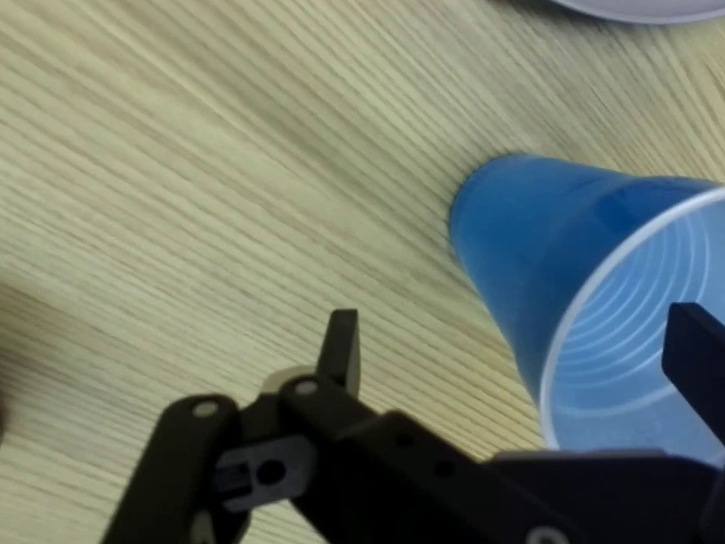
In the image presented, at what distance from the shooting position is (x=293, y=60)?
0.201 m

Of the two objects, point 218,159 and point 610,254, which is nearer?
point 610,254

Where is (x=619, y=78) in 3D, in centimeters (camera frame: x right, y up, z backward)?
(10.7, 8.1, -22.9)

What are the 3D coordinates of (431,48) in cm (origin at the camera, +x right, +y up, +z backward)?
(2.6, 8.3, -20.9)

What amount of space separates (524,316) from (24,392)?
0.190m

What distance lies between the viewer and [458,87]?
0.711 feet

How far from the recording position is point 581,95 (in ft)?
0.750

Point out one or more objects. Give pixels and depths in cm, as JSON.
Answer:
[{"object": "blue cup", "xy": [517, 240], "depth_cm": 16.8}]

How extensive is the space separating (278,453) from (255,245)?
12.7cm

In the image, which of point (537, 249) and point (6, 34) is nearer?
point (537, 249)

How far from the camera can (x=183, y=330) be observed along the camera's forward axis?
0.231 metres

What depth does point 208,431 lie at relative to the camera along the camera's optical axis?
0.102 metres

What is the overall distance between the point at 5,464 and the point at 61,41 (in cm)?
16.3

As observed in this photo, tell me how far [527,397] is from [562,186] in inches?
5.81

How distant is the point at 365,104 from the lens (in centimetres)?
21.2

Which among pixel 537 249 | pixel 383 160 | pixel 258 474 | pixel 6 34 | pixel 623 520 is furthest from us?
pixel 383 160

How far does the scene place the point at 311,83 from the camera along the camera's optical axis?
0.205 meters

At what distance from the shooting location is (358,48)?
204 millimetres
